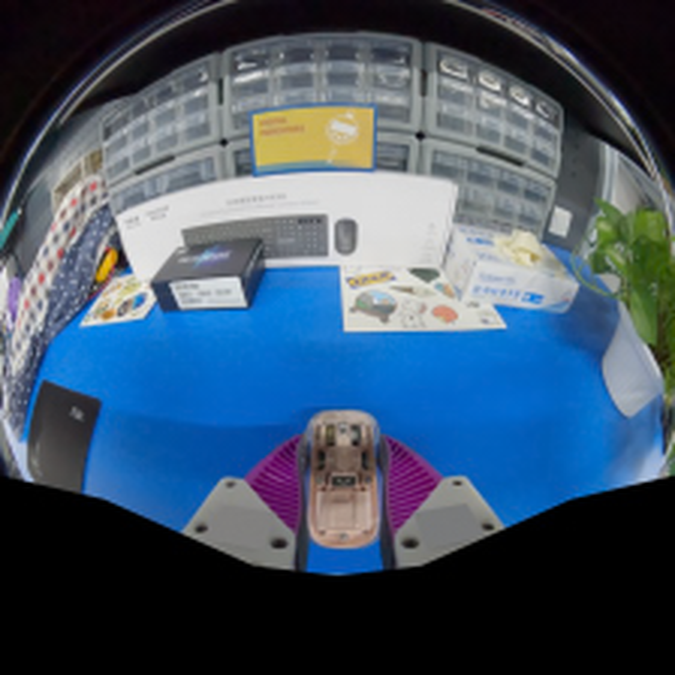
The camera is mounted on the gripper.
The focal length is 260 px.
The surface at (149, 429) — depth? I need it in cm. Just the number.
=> 19.5
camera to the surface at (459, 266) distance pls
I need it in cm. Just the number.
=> 32.5
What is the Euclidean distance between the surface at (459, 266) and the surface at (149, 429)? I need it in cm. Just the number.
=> 41.8
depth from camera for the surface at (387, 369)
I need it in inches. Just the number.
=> 9.9
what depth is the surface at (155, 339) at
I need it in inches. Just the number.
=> 11.1
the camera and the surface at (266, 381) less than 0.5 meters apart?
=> yes
